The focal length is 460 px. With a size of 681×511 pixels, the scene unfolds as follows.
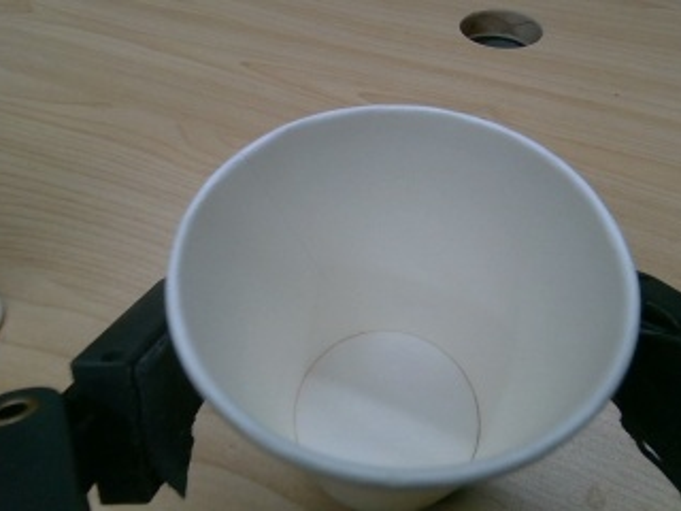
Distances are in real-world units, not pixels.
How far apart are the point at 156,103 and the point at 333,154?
0.628ft

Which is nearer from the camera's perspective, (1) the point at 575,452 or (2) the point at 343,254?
(2) the point at 343,254

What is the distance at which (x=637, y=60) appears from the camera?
0.251 meters

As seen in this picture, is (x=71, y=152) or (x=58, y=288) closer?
(x=58, y=288)

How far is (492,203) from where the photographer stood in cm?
9.1

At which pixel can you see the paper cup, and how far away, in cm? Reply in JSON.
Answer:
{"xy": [403, 288], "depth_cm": 11.5}

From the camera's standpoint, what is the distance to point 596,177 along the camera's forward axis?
0.639 ft

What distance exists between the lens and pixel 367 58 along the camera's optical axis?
26.3 centimetres

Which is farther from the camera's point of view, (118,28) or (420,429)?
(118,28)

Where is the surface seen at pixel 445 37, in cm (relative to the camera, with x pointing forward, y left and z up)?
(27.5, -6.4, 13.1)

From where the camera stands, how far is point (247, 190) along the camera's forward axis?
0.084m

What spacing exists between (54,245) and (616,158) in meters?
0.241

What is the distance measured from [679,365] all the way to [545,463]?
0.073m

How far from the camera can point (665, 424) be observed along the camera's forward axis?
6.8 cm

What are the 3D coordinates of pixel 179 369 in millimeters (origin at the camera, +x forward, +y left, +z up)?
(73, 25, -18)

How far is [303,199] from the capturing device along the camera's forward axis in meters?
0.094

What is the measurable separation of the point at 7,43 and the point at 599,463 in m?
0.378

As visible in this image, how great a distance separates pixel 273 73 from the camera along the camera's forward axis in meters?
0.258
